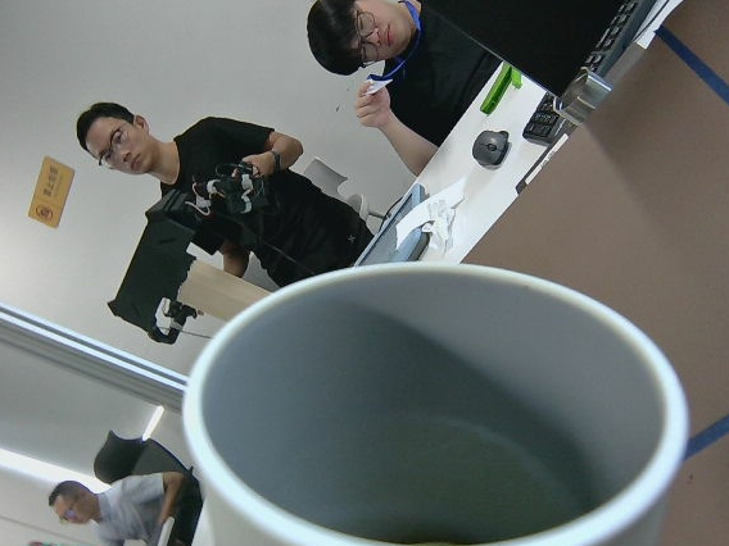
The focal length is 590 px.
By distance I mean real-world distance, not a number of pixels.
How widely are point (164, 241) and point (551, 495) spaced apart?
154.7 centimetres

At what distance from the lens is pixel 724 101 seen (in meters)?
0.466

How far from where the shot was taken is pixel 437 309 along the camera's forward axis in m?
0.141

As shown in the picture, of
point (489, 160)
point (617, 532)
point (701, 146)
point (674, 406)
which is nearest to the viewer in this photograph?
point (617, 532)

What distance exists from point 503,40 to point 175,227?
3.707 feet

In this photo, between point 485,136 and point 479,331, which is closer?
point 479,331

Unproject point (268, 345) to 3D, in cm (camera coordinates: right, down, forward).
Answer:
(-2.0, 1.5, 12.2)

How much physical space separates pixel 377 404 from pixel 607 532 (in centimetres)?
7.6

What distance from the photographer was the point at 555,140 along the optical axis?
0.860 metres

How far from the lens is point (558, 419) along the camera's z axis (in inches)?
5.22

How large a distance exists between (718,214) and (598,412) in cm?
37.0

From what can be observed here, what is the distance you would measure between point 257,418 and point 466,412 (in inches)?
2.11

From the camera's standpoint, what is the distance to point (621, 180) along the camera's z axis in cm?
54.4

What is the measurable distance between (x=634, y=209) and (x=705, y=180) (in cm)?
6.8

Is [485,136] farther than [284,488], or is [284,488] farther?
[485,136]

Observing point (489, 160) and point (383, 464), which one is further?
point (489, 160)

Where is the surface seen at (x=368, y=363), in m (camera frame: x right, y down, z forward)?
(0.001, 0.021, 0.141)

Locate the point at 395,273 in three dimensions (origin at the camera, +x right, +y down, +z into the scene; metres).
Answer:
(0.007, 0.000, 0.139)

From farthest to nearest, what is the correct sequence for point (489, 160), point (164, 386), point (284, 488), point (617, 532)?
point (489, 160) → point (164, 386) → point (284, 488) → point (617, 532)

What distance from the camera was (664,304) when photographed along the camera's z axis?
17.01 inches

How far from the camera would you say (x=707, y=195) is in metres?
0.439

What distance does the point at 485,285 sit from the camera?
13.6 cm

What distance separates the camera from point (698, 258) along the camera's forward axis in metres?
0.422
